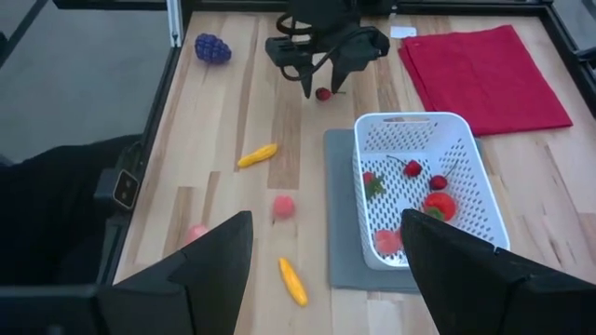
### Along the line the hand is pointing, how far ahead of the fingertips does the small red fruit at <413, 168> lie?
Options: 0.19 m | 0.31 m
0.31 m

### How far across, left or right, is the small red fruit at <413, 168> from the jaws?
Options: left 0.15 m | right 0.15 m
right 0.15 m

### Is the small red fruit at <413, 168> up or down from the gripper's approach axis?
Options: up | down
down

